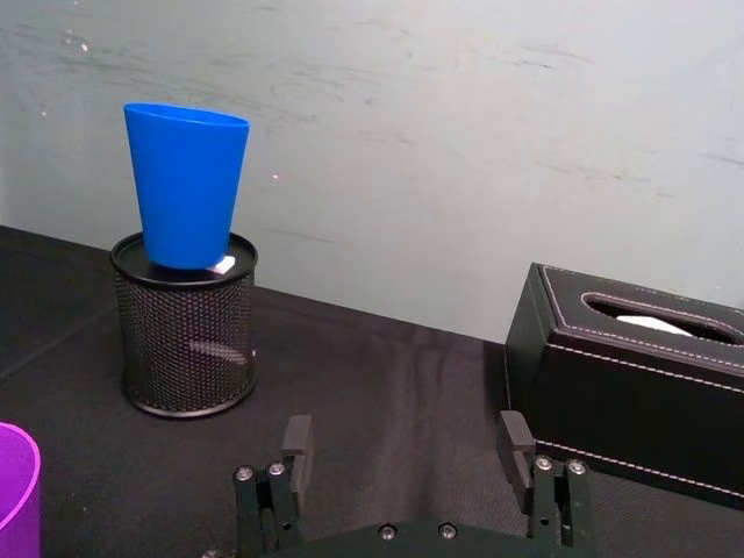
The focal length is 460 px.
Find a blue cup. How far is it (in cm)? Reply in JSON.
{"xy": [187, 150], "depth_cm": 21.5}
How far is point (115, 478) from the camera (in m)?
0.238
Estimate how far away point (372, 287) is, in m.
0.780
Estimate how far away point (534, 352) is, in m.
0.311
